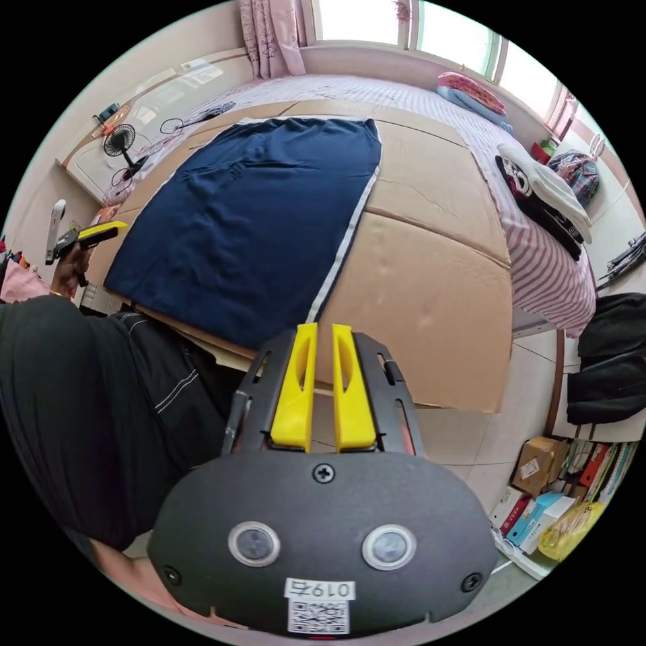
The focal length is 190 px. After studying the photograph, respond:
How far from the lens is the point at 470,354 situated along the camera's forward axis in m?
0.217

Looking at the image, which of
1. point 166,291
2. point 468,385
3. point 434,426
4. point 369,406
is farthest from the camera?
point 434,426

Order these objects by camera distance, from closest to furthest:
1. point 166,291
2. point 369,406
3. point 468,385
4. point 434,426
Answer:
point 369,406
point 468,385
point 166,291
point 434,426

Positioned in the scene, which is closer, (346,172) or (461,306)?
(461,306)

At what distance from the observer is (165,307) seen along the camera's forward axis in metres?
0.243

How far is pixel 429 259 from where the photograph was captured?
240 millimetres

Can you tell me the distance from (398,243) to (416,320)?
0.377 feet

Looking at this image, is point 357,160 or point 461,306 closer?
point 461,306

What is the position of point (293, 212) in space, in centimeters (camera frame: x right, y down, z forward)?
(-5.0, -18.0, 25.9)

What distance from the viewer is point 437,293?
0.758ft

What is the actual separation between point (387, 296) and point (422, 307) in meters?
0.049

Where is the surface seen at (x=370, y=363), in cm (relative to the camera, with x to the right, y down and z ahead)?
(2.1, 1.6, 8.8)

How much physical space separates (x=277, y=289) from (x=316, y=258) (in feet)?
0.219

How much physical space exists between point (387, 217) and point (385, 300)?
139 millimetres

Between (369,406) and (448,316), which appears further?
(448,316)

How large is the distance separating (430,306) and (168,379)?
15.30 inches

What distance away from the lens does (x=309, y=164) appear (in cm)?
28.5

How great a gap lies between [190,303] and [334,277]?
0.217 meters

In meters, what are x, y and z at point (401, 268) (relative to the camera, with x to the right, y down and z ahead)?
(0.103, -0.082, 0.238)

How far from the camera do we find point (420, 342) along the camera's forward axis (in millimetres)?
222

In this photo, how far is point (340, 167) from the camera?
279 mm

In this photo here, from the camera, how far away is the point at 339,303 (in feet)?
0.766

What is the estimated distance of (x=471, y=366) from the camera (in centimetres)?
21.4
